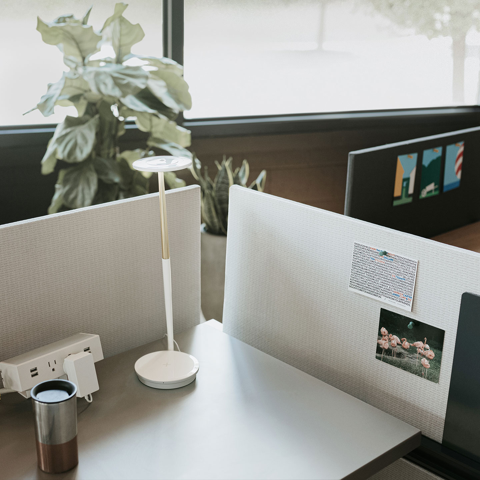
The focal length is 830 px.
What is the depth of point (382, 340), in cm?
153.3
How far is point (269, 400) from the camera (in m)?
1.533
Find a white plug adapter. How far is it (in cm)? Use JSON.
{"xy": [81, 372], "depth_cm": 150.8}
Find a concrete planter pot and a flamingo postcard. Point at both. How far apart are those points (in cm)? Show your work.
Concrete planter pot: pixel (212, 274), depth ~ 273.5 cm
Flamingo postcard: pixel (410, 344), depth ~ 149.6 cm
Offset across the image ~ 40.4 cm
Depth offset = 273.5 - 149.6 = 123.9 cm
Straight-line distance = sqrt(offset across the image**2 + depth offset**2) = sqrt(40.4**2 + 123.9**2) = 130.3 cm
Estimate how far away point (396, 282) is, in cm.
150.0
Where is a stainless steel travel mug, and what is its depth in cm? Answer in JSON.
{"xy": [55, 425], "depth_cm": 132.6}
